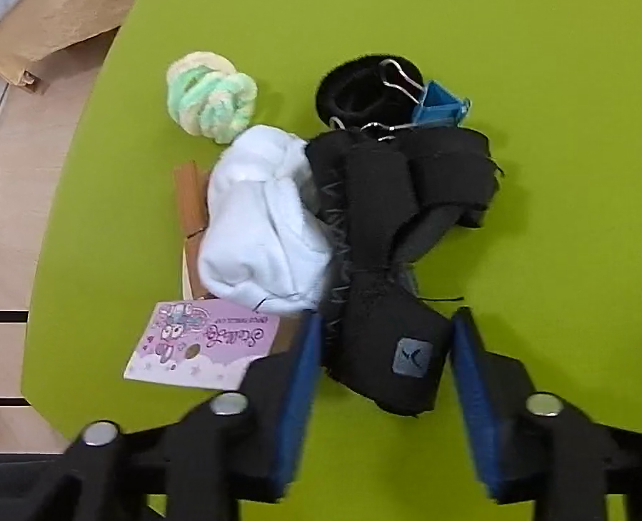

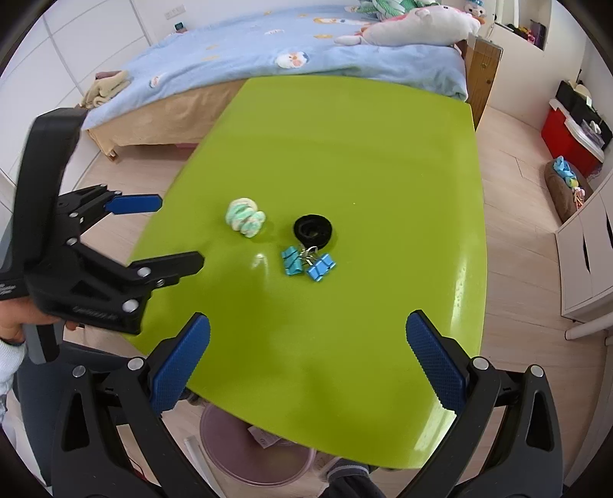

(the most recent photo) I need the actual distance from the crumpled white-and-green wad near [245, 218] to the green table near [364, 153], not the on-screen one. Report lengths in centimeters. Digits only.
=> 17.8
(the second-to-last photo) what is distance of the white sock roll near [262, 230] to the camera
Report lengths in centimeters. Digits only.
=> 11.6
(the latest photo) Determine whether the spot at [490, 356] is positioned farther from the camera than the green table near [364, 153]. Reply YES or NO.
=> YES
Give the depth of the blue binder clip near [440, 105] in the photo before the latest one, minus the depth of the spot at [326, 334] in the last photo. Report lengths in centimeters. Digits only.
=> -7.8
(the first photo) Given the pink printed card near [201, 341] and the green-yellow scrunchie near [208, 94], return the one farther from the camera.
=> green-yellow scrunchie
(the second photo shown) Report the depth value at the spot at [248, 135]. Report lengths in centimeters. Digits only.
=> 34.0
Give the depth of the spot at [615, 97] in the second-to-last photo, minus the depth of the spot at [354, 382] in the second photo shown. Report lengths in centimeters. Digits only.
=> -6.2
